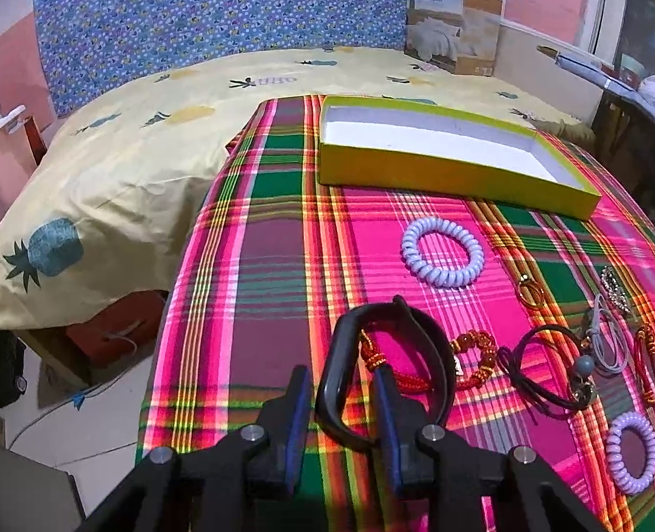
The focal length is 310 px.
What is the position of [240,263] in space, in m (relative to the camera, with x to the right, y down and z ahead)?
(-0.049, -0.002, 0.170)

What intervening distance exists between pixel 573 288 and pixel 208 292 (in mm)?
241

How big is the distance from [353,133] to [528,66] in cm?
145.6

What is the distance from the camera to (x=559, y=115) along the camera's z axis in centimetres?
87.1

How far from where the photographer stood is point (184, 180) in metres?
0.41

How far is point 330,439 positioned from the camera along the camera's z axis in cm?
10.7

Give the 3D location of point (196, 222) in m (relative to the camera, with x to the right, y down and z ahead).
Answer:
(-0.093, -0.032, 0.203)

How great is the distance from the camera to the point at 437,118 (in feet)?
1.05

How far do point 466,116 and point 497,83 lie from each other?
128.6 cm

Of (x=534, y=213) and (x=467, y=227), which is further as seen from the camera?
(x=534, y=213)

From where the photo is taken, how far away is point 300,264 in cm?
17.0

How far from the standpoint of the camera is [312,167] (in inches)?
9.77

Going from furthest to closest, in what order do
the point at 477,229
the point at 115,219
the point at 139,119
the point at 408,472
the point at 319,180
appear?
the point at 139,119 > the point at 115,219 > the point at 319,180 > the point at 477,229 > the point at 408,472

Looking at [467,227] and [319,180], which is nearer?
[467,227]

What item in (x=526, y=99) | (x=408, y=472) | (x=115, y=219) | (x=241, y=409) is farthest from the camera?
(x=526, y=99)

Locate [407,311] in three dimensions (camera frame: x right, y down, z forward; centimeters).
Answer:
(3.7, 2.0, 13.6)

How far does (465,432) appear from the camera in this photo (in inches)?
4.23

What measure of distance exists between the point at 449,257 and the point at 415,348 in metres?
0.07

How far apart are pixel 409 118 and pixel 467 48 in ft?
4.20

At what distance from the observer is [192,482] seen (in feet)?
0.19

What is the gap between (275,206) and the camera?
0.21 meters

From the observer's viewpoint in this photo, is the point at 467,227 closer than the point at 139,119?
Yes

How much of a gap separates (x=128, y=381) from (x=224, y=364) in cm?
68.9
